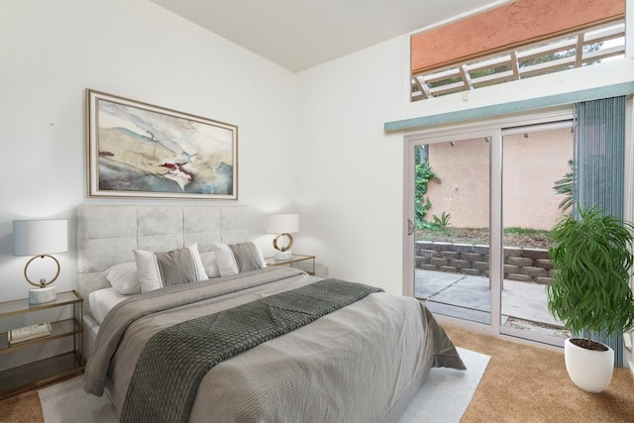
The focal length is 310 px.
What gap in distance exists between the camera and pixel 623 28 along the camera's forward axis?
8.51 ft

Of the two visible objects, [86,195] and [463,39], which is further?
[463,39]

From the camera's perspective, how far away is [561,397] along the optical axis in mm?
2115

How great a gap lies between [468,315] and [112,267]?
345 cm

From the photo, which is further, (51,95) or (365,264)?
(365,264)

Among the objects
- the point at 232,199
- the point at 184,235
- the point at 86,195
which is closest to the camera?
the point at 86,195

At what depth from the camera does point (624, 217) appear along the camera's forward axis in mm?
2443

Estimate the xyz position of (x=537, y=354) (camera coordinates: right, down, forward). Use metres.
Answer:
(1.91, 1.24, 2.73)

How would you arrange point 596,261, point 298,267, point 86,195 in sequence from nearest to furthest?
1. point 596,261
2. point 86,195
3. point 298,267

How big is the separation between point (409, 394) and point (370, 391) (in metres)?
0.53

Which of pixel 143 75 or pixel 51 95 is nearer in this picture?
pixel 51 95

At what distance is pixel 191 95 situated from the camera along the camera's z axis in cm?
337

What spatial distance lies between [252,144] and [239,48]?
1.16 metres

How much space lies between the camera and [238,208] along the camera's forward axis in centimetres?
368

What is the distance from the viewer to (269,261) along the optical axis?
3.92m

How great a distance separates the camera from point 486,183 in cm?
321

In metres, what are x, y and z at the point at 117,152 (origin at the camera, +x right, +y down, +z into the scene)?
(-1.76, -0.53, 2.78)

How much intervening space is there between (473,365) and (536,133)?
7.18 feet

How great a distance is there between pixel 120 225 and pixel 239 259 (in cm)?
106

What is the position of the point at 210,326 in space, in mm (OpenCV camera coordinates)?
(-568, 613, 1681)

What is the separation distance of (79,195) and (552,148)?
4.19m

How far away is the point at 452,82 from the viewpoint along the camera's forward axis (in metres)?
3.40

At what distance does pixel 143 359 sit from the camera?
5.16ft
